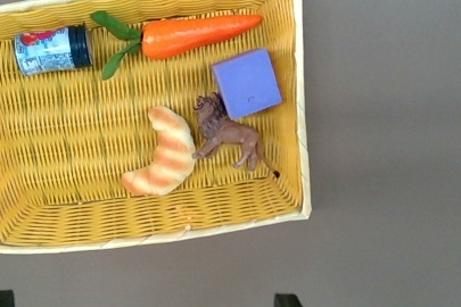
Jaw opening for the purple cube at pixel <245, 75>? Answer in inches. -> About 2.4 inches across.
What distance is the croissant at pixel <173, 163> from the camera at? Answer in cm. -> About 52.6 centimeters from the camera.
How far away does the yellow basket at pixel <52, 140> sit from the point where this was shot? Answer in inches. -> 21.7 inches from the camera.
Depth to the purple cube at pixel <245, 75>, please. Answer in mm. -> 480 millimeters from the camera.
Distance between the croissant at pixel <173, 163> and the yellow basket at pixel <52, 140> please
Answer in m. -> Just about 0.156 meters.
